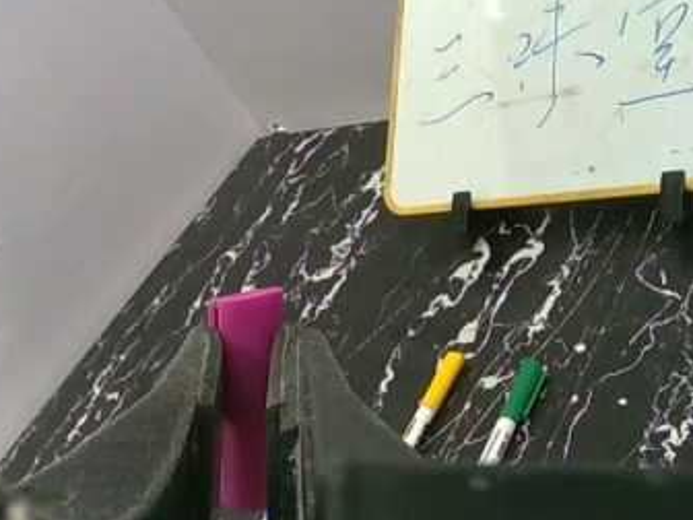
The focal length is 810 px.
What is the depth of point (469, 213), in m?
0.62
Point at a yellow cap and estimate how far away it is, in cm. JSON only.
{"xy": [434, 395], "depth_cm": 49.3}
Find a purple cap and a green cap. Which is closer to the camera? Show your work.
Purple cap: pixel (248, 347), depth ≈ 14.3 cm
Green cap: pixel (520, 405), depth ≈ 45.3 cm
Compare the depths: 14.3 < 45.3
Closer: purple cap
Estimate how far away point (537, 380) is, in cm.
46.2
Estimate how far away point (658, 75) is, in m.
0.50
